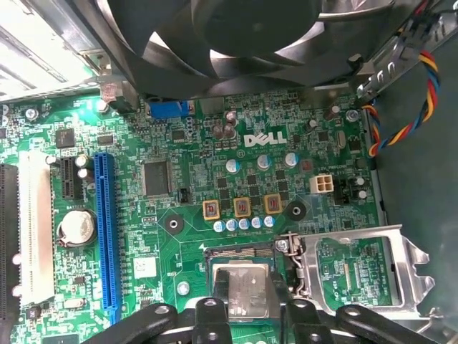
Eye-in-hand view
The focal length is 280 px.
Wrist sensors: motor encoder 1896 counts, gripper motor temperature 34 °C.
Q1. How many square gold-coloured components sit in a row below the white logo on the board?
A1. Three components

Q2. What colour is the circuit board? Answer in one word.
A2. Green

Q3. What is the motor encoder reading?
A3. The motor encoder reads 1896 counts.

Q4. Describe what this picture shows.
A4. The inside of a Dell desktop computer is shown, with a large black fan above the motherboard and a black gripper reaching in over the processor.

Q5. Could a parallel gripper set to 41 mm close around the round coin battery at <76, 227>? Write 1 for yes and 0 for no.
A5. 1

